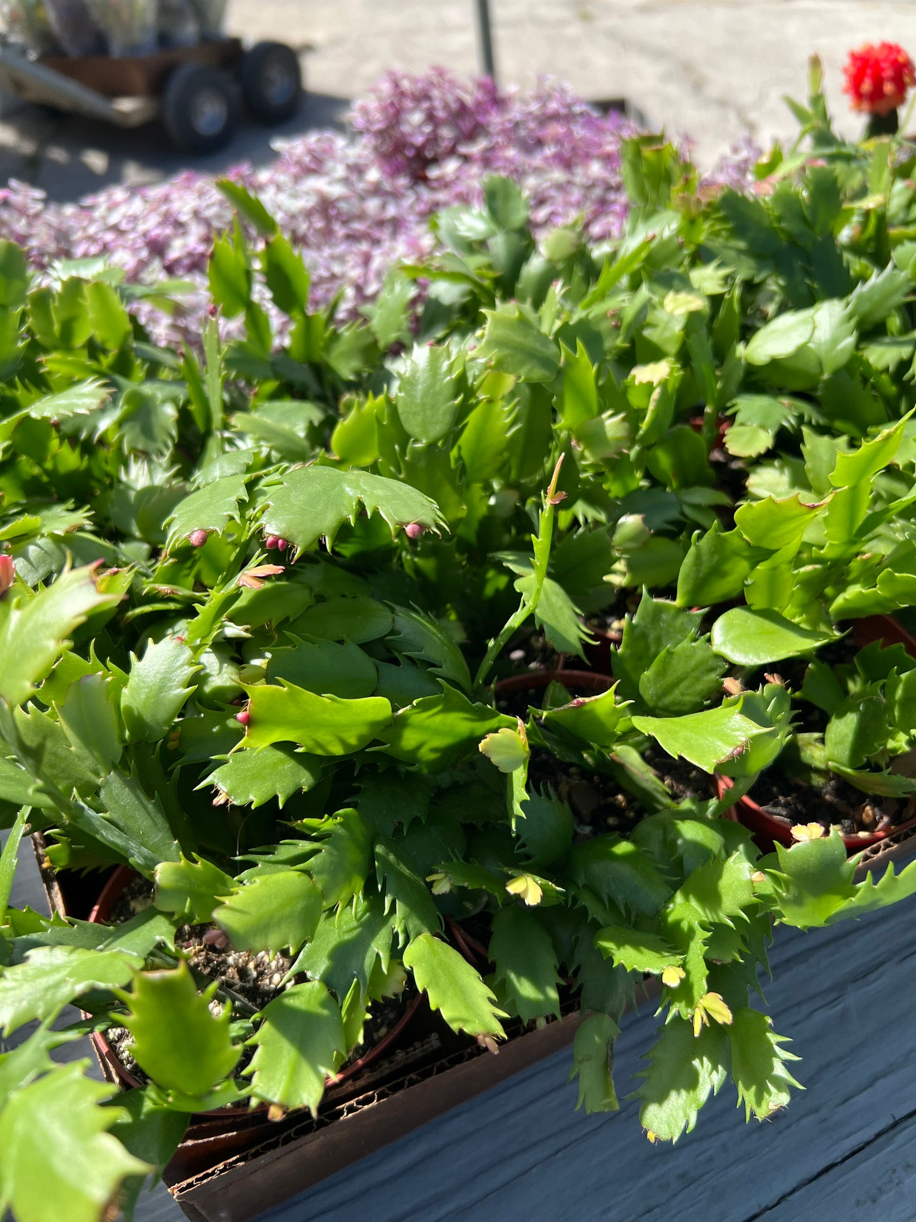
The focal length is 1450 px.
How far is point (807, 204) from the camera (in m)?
1.79
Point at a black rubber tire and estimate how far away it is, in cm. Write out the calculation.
Pixel: (199, 108)
Edge pixels: (194, 64), (204, 151)
Apparent size = √((204 - 194)² + (151 - 64)²) = 88 px
Real size ≈ 25.0 cm
Depth = focal length × real size / apparent size = 1450 × 25.0 / 88 = 411.9 cm
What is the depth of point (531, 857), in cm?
151.6
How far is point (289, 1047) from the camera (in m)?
1.38
